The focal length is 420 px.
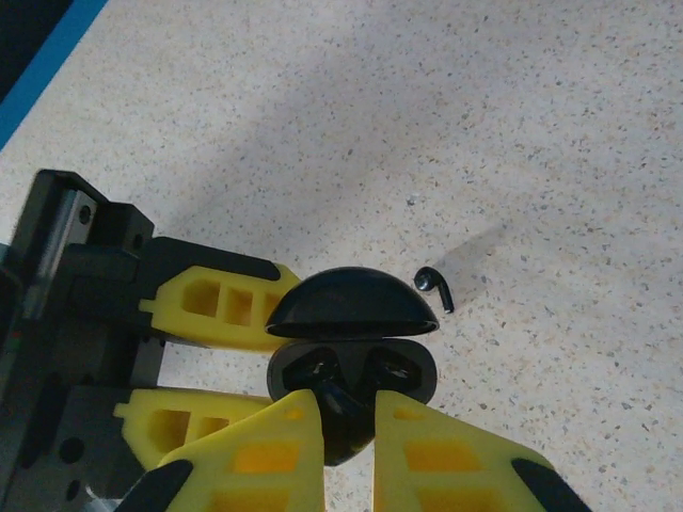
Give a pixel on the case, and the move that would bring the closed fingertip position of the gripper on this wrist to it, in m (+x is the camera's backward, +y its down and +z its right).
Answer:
(400,373), offset (-0.024, -0.003, 0.015)

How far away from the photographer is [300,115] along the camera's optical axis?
1.120ft

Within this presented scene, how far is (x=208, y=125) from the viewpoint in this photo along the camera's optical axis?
0.373 m

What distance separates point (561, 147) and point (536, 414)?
0.538ft

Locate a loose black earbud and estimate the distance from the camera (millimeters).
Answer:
(439, 280), 259 millimeters

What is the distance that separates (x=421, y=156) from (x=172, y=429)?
0.790 ft

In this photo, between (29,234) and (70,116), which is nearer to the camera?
(29,234)

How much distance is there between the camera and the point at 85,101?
0.445 meters

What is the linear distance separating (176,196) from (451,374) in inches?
10.52

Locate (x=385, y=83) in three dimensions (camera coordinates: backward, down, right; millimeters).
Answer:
(-323, -137, 33)

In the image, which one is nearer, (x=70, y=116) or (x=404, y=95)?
(x=404, y=95)

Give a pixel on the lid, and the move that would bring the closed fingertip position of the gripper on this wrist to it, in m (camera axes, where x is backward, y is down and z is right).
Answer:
[352, 304], offset (-0.015, -0.023, 0.001)

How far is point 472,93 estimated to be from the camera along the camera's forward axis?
0.296 metres

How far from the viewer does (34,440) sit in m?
0.104

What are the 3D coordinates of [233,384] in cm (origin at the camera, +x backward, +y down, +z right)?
(-29.1, 8.7, -7.7)

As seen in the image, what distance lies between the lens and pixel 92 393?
10.5 centimetres

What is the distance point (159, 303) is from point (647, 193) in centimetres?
26.5

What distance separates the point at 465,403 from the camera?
24.0 cm

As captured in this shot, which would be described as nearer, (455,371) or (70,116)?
(455,371)

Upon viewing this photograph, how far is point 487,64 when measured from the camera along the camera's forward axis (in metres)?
0.299
